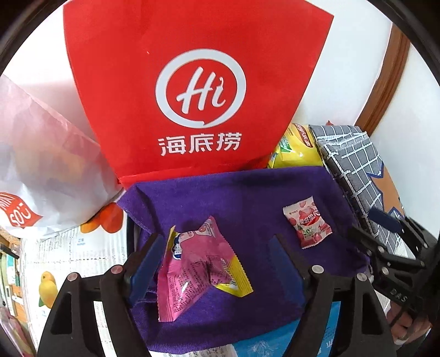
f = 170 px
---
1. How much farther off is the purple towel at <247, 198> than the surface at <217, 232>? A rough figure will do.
~62 millimeters
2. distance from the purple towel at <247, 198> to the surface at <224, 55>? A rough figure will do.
~194 millimeters
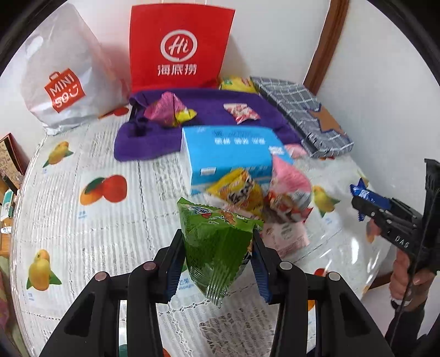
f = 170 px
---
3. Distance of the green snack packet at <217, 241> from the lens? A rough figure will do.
~89 millimeters
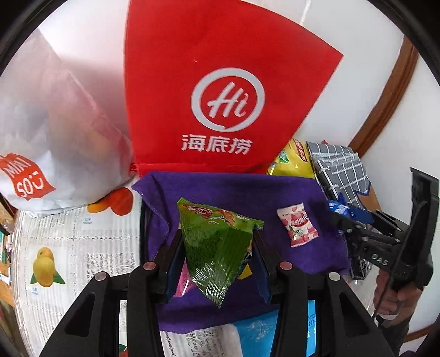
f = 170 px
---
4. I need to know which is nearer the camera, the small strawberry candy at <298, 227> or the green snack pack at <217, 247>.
the green snack pack
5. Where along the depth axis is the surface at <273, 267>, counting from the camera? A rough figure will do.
~73 millimeters
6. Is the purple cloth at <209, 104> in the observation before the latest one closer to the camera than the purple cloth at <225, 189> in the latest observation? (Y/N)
N
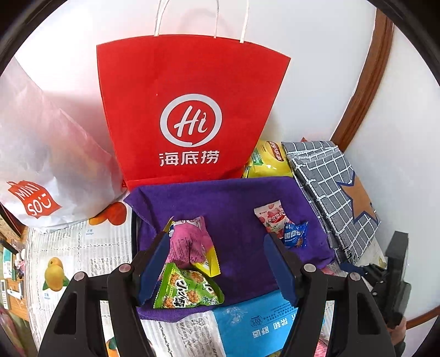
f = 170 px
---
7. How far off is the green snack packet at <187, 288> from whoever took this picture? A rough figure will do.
~174 millimeters
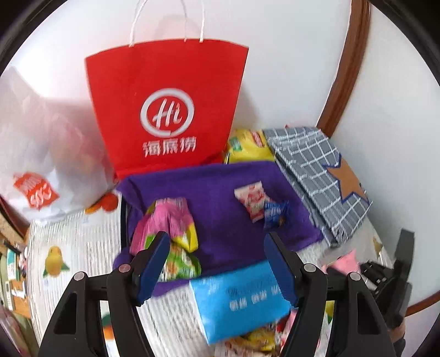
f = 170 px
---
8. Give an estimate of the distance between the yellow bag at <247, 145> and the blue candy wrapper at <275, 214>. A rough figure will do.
~182 millimeters
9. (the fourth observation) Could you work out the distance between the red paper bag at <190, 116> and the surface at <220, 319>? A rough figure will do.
~254 millimeters
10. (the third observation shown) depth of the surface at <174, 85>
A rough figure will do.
~140 millimeters
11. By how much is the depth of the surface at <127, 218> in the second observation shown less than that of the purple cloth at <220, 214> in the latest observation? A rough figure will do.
113 millimeters
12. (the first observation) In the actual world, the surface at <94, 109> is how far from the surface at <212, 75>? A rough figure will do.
~111 millimeters
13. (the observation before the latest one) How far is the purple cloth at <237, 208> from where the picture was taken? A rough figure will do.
~318 millimeters
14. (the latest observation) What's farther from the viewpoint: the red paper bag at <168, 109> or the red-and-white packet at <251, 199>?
the red-and-white packet
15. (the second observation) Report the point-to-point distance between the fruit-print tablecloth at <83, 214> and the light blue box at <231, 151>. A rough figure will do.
~229 millimeters
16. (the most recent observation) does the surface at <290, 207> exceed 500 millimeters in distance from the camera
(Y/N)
N
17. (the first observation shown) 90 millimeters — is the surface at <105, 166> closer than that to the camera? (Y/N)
N
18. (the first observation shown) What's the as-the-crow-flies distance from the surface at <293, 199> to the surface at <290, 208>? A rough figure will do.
~29 millimeters
